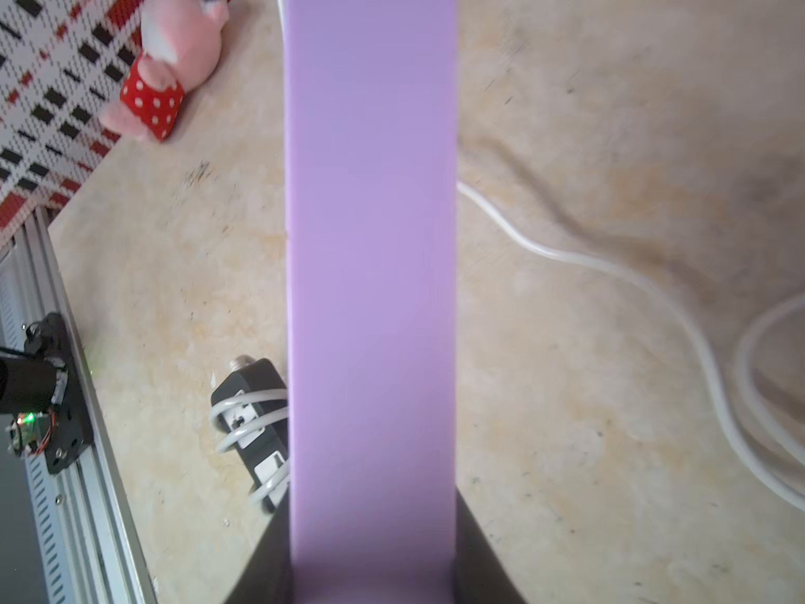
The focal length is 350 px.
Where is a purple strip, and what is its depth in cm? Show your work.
Pixel: (370, 55)
Edge pixels: (288, 313), (455, 313)
Size in the image = 455 - 288 = 167 px
True size ≈ 3.2 cm
Distance from the camera = focal length * true size / size in the image = 350 * 3.2 / 167 = 6.7 cm
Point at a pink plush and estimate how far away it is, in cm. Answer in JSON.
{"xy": [182, 24], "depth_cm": 41.8}
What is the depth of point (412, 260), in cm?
6.6
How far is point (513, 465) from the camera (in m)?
0.25
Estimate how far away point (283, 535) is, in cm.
7.2
